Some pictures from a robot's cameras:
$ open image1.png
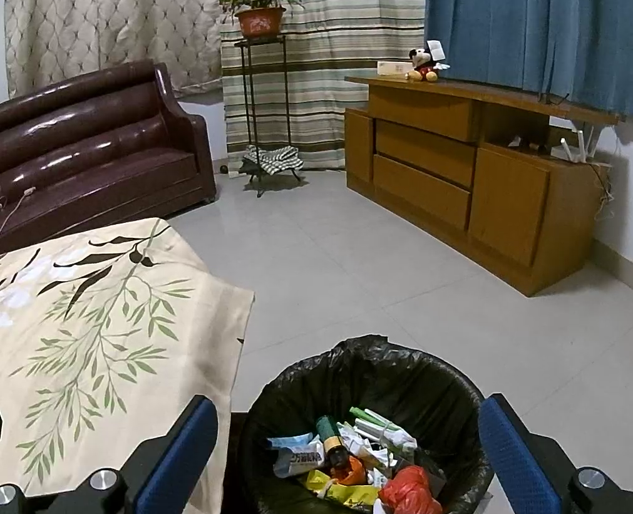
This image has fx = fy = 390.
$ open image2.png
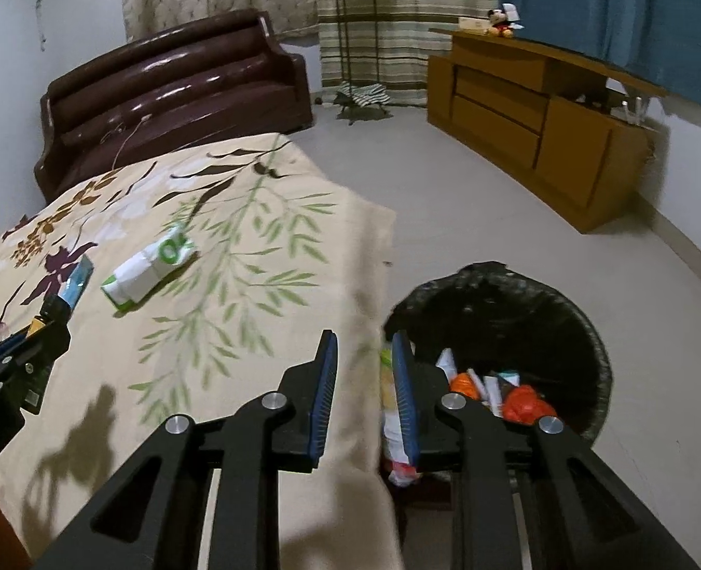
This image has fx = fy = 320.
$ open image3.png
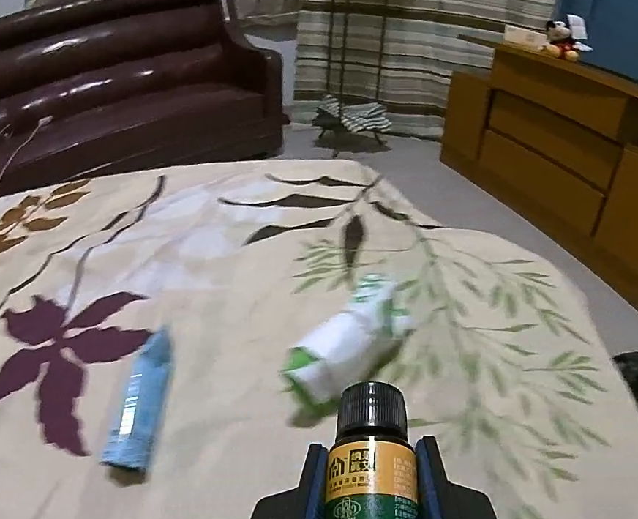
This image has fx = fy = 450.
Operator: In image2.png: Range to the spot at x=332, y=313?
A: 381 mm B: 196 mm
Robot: B
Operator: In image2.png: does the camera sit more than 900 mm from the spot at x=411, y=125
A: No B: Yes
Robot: B
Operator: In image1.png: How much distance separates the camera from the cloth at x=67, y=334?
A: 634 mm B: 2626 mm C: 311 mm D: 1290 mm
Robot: C
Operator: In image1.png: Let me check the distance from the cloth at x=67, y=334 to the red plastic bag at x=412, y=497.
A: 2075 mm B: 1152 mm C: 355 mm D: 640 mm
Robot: C
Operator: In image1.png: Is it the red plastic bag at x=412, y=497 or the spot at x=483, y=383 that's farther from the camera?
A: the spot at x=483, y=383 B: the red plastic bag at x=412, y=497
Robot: A
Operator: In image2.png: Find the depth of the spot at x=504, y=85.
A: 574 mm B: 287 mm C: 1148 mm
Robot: C
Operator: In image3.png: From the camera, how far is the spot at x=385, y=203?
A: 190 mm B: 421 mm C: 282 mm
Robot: B
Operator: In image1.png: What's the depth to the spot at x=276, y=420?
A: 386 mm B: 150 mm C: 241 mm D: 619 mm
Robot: A
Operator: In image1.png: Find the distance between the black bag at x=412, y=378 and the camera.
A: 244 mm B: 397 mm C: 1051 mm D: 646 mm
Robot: B
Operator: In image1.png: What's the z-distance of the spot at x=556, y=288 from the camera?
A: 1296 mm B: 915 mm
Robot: A
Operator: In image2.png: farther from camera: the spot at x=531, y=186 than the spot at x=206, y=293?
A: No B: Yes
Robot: B
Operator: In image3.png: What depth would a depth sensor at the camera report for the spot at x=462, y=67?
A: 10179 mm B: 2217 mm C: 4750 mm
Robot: B
